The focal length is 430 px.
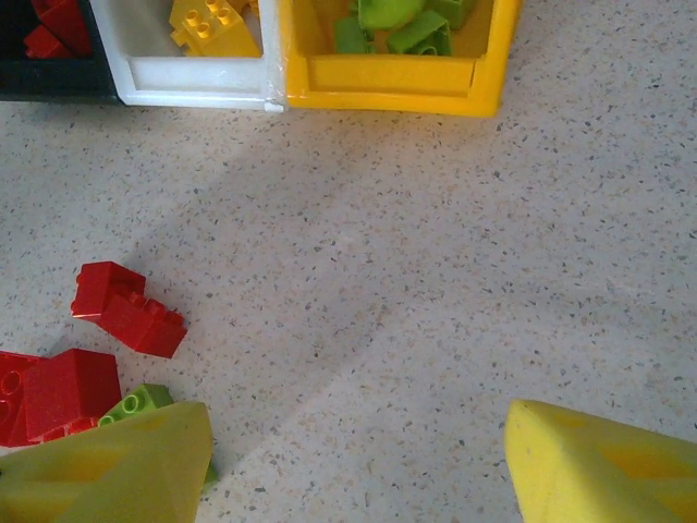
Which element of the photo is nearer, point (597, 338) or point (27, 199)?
point (597, 338)

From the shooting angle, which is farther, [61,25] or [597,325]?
[61,25]

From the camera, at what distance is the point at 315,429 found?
218mm

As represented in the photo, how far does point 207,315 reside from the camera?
0.824ft

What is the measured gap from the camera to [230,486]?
0.712 feet

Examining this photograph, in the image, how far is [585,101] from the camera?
9.63 inches

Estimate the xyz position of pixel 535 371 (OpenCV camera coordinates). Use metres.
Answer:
(0.089, 0.051, 0.205)

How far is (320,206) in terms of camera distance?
259 millimetres

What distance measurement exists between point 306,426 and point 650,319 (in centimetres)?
17.6

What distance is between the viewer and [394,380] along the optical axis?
0.217 meters

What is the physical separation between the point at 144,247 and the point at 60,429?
11.4 centimetres

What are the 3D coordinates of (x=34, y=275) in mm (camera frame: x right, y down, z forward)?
(-216, 6, 288)

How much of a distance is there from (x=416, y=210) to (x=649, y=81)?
0.152m

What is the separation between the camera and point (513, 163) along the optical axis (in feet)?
0.793

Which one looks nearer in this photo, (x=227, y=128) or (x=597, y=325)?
(x=597, y=325)

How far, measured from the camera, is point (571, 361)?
0.203m

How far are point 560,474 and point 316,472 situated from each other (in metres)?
0.164

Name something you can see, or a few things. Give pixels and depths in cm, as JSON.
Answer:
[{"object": "white bin", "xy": [197, 74], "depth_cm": 26.0}, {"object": "black bin", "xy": [49, 80], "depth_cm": 29.5}, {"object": "loose green brick", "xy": [136, 404], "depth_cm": 21.6}, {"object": "red bricks", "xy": [65, 393], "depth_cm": 21.8}]
